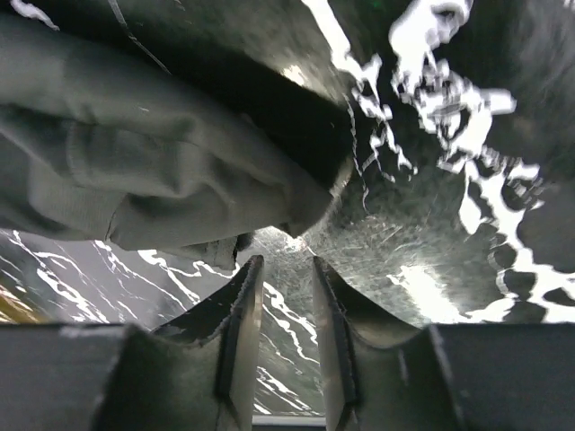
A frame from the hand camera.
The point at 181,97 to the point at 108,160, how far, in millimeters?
About 39 mm.
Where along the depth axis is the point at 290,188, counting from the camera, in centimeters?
The depth is 13.2 cm.
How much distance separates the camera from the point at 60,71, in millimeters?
Its depth is about 115 mm.
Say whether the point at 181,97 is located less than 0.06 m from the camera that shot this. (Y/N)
N
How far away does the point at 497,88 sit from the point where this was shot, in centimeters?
That's 10.3 cm.
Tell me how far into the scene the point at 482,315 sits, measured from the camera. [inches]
Approximately 6.2 in.
